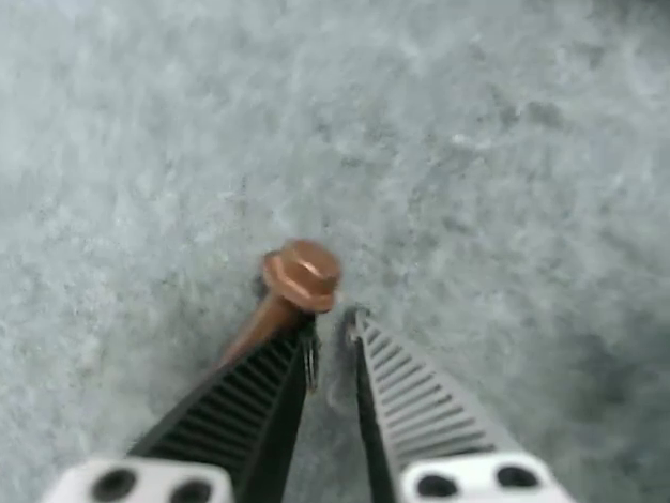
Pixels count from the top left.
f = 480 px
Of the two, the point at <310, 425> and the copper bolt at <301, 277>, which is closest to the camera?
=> the copper bolt at <301, 277>
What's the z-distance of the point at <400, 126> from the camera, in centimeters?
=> 11.1 centimeters
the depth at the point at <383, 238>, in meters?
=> 0.116 meters
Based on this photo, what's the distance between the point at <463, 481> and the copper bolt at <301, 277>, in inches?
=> 2.1 inches
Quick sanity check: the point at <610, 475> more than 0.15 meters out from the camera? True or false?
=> false
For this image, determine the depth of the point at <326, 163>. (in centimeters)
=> 11.8 centimeters
